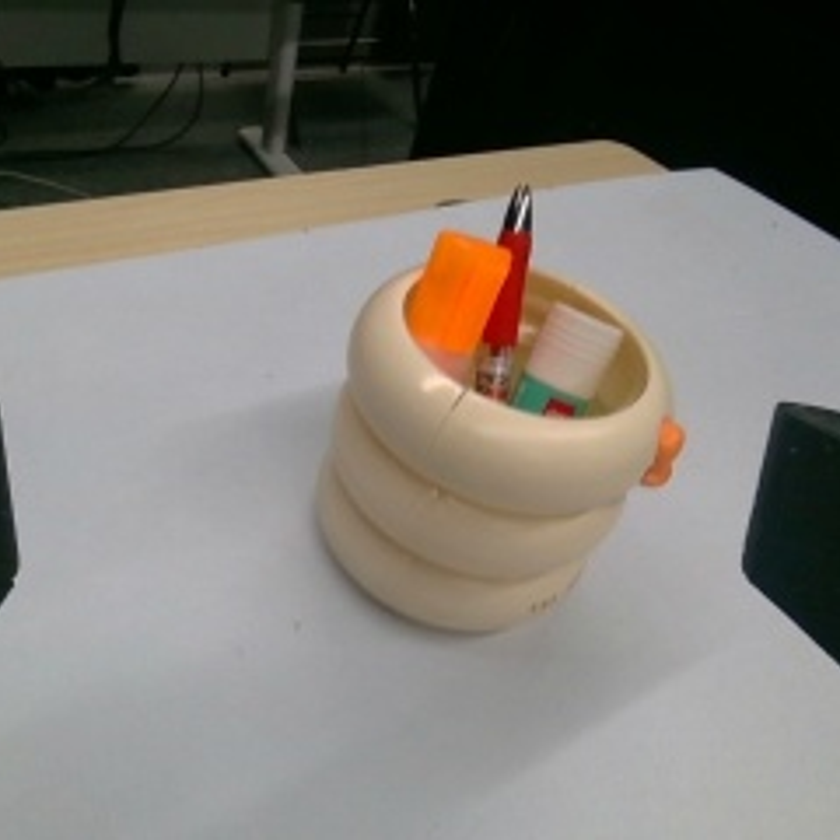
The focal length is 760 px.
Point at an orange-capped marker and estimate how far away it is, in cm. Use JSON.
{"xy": [456, 292], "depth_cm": 24.0}
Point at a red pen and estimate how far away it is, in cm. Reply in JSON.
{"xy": [502, 330], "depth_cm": 25.3}
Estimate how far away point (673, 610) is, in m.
0.290
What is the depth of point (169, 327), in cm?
36.4
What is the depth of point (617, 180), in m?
0.571
